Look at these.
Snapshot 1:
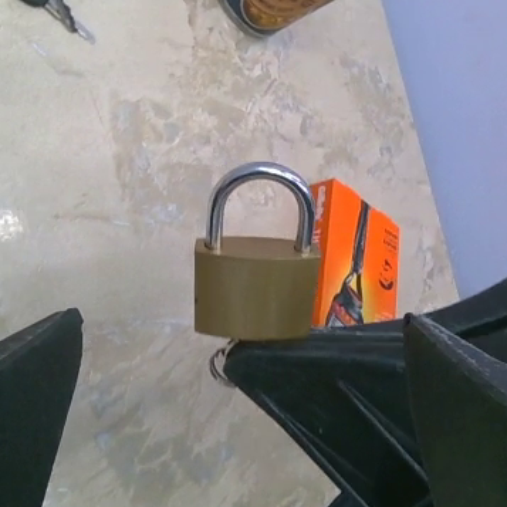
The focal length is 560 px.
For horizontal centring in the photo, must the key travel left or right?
right

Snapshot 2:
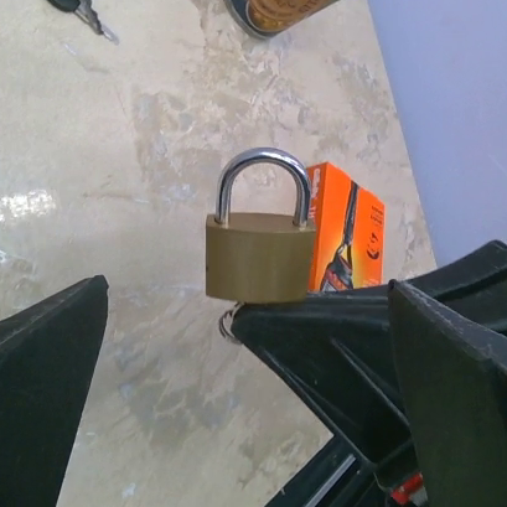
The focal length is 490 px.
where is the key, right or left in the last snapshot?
left

